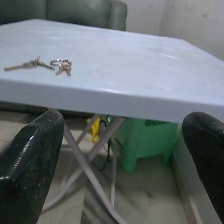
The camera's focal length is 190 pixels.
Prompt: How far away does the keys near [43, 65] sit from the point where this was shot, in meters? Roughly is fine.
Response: roughly 0.35 m

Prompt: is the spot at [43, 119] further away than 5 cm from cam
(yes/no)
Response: yes

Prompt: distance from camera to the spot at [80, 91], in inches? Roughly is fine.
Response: roughly 12 in

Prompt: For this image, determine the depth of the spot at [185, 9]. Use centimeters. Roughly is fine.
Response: roughly 126 cm

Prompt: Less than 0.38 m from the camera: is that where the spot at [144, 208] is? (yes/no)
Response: no

